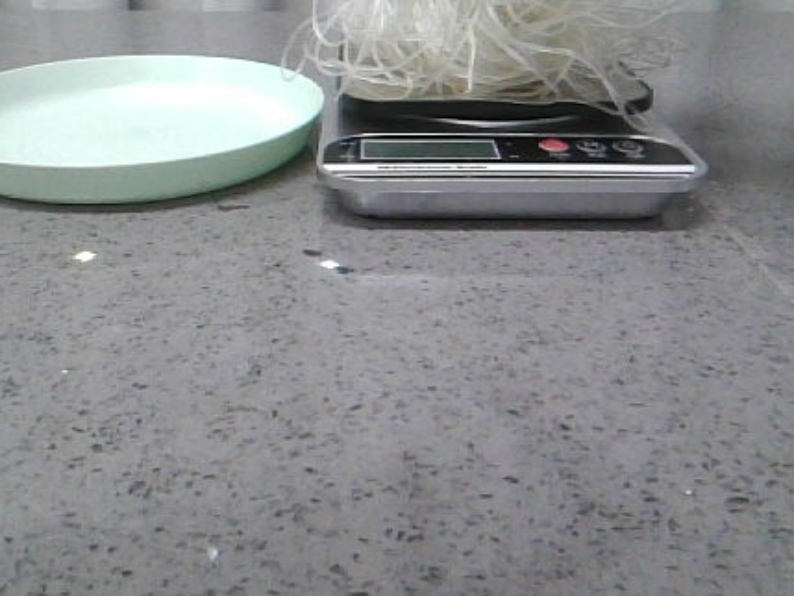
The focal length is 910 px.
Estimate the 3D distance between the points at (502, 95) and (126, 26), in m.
0.50
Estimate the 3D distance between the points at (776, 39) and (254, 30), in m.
0.47
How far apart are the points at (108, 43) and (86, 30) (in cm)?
2.1
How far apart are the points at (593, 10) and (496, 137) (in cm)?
48.7
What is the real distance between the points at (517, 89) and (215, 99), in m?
0.20
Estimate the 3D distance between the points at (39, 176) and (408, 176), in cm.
14.0
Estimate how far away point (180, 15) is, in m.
0.82
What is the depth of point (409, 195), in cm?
33.3
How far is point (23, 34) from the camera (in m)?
0.84
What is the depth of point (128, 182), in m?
0.35
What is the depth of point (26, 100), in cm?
48.1
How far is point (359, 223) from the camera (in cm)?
35.0
